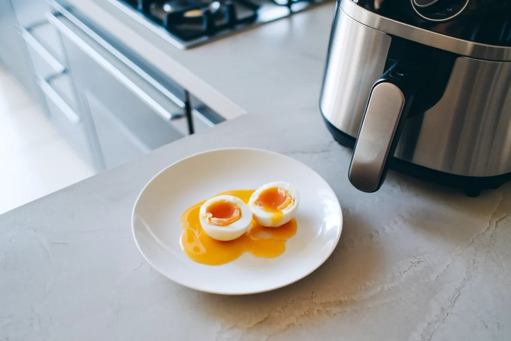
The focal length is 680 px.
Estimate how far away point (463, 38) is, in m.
0.65
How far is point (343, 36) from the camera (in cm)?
73.0
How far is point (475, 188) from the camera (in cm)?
74.0
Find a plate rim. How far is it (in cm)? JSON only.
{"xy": [246, 292], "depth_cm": 63.3}
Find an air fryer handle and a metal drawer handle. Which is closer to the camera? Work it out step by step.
Air fryer handle: pixel (382, 126), depth: about 67.4 cm
Metal drawer handle: pixel (111, 69), depth: about 116.5 cm
Compare the depths: 67.4 < 116.5
Closer: air fryer handle
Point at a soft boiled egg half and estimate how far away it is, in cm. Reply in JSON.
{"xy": [225, 217], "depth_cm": 69.8}
